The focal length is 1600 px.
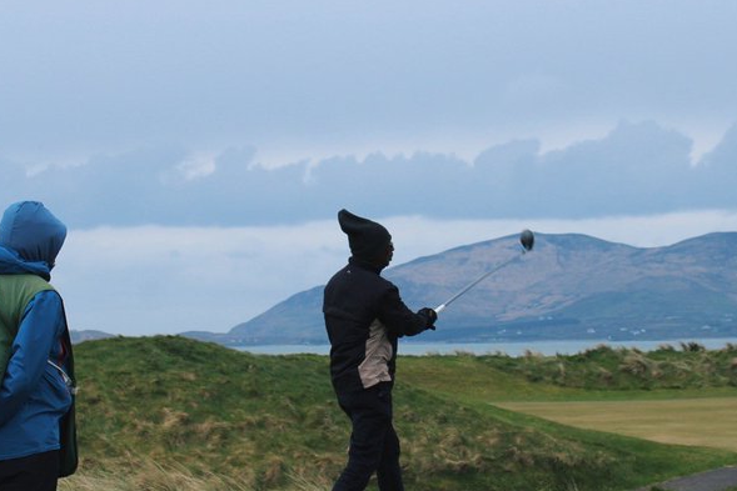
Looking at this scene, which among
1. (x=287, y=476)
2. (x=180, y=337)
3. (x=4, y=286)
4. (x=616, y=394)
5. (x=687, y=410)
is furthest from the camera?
(x=616, y=394)

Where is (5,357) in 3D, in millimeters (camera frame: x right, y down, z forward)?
(-1622, 504, 7133)

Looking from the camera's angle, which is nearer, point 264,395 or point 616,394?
point 264,395

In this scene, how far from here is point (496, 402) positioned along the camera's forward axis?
40.8m

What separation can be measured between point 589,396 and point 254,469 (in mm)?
22168

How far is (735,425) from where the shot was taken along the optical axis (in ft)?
104

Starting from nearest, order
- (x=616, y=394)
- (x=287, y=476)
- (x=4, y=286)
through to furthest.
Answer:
(x=4, y=286) → (x=287, y=476) → (x=616, y=394)

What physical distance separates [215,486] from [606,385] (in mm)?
29308

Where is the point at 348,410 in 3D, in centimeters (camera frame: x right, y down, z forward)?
(-14, 114, 1099)

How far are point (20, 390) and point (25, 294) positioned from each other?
17.7 inches

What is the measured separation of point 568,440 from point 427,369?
63.5 ft

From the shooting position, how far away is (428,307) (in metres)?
10.9

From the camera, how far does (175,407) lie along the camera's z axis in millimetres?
25043

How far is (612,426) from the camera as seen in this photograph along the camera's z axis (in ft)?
106

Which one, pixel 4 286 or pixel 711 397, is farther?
pixel 711 397

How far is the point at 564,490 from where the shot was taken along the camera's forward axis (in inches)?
921

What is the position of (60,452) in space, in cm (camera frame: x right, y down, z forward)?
(-144, 97, 747)

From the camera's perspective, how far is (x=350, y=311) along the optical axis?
35.3 ft

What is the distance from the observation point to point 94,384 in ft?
84.1

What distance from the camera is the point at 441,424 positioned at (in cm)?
2617

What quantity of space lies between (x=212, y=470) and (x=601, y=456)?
20.6 feet

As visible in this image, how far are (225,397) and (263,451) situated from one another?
2064 millimetres
